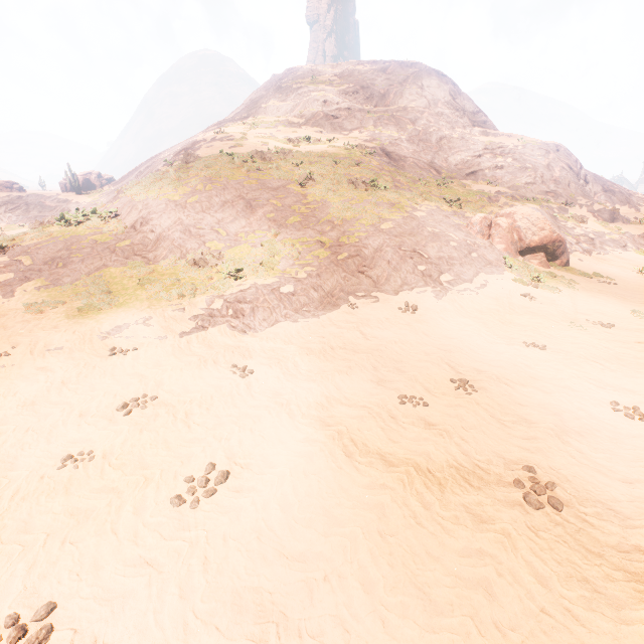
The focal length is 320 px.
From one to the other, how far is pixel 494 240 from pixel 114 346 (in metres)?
17.4

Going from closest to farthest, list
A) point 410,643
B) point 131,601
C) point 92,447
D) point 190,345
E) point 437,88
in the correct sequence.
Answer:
point 410,643 < point 131,601 < point 92,447 < point 190,345 < point 437,88

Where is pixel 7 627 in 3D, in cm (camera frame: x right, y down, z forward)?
(-313, 304, 321)

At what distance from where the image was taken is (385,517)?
172 inches

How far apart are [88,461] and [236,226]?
34.6 feet

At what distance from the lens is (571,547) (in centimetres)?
398

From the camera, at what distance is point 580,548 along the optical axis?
398 cm

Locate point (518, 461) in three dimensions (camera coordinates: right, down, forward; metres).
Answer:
(3.24, 2.30, 5.31)

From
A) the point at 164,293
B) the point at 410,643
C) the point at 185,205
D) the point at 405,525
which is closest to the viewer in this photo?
the point at 410,643

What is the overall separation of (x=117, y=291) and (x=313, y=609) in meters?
10.5

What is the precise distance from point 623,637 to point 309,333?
8.01 m

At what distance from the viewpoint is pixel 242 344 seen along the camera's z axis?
357 inches

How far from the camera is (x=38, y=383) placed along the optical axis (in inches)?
271

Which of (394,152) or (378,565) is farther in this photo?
(394,152)

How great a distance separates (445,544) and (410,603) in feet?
2.84

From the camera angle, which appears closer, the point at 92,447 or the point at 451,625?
the point at 451,625

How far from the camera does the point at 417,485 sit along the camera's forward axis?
4820 millimetres

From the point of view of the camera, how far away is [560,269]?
16.6 meters

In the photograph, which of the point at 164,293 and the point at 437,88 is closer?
the point at 164,293

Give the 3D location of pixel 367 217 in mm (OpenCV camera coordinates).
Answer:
(2098, -4773, 14758)

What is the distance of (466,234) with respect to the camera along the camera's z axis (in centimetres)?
1647

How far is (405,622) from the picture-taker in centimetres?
326

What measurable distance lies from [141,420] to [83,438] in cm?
91
